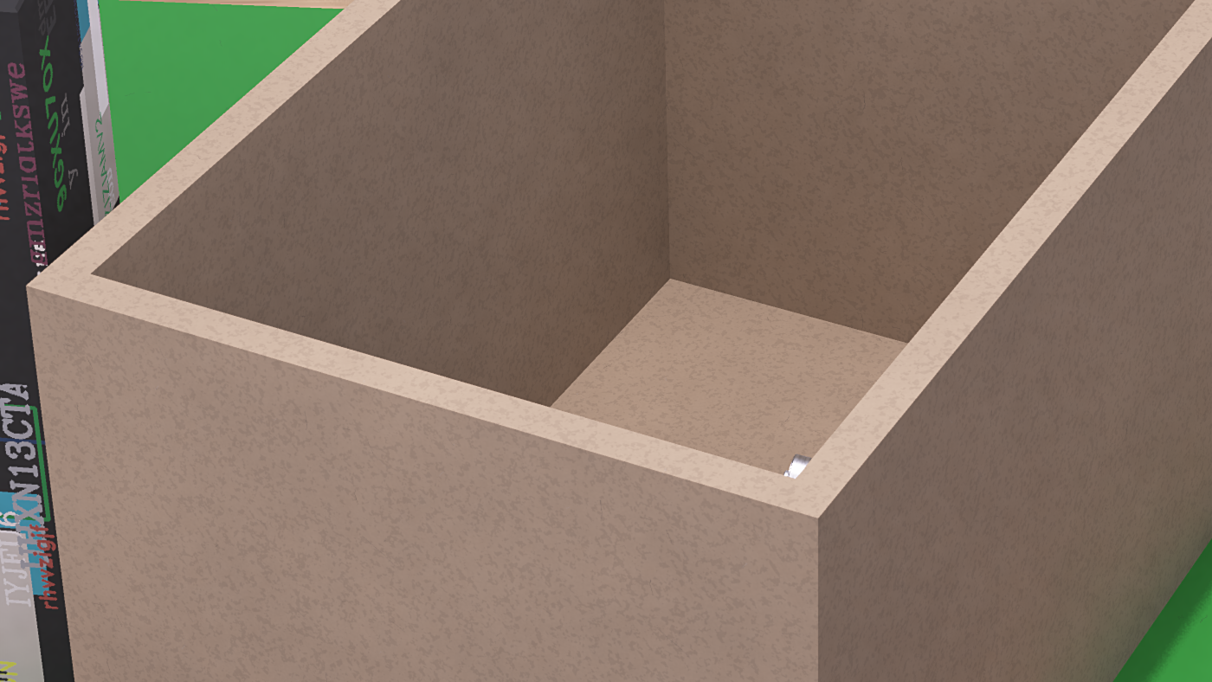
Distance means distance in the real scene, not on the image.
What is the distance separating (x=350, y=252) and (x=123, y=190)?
0.836 ft

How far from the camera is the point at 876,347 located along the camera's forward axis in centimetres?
124.0

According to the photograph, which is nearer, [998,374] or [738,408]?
[998,374]

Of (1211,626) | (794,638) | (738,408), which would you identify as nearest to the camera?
(794,638)

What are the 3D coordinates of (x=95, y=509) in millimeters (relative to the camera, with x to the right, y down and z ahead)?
(-119, 39, 1003)

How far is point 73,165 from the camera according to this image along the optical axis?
1053mm

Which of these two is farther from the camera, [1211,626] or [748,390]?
[748,390]

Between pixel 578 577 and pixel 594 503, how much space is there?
0.022m

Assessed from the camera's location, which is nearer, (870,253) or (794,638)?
(794,638)

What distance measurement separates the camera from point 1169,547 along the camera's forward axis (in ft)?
3.712

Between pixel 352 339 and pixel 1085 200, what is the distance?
208 mm

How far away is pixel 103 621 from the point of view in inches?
40.27

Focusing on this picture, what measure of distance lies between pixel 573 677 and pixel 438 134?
0.687 feet

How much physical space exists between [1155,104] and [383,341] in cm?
21.7

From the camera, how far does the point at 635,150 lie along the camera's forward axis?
48.34 inches

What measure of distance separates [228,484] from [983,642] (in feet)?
0.599

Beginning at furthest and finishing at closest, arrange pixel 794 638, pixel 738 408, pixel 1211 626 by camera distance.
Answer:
pixel 738 408
pixel 1211 626
pixel 794 638

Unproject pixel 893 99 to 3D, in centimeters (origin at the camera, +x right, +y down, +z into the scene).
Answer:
(8.0, -6.8, 119.8)

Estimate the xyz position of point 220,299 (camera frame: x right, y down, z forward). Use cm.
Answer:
(-9.3, -1.0, 103.5)

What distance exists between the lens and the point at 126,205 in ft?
3.287

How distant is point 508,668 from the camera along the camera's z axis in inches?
37.92

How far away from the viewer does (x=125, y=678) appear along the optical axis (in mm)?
1030

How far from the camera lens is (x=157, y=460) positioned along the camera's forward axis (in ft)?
3.228
